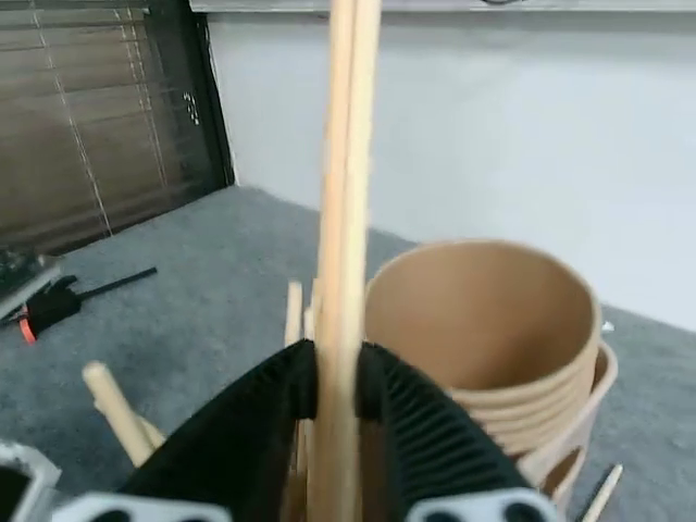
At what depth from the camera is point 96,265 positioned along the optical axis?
53.4 centimetres

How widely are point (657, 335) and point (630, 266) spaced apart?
0.058 meters

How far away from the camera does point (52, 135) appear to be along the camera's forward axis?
574mm

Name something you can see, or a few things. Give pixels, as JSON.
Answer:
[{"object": "chopsticks", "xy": [345, 162]}]

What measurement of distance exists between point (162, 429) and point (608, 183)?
1.249 ft

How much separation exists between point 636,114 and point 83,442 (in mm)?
451

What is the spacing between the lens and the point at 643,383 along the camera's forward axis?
1.148ft

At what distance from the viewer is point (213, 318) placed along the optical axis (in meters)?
0.440

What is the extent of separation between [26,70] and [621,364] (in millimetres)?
652

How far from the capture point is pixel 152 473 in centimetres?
7.9

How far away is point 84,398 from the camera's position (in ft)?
1.194

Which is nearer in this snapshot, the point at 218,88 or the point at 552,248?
the point at 552,248

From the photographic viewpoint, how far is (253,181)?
28.33 inches

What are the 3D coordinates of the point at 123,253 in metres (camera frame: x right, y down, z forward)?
(-0.268, -0.009, 0.555)

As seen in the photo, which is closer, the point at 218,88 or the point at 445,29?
the point at 445,29

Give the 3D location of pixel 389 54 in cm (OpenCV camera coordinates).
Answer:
(2.8, -20.0, 47.5)

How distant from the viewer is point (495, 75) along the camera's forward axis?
0.416 m

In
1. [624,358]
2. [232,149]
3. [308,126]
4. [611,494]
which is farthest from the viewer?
[232,149]
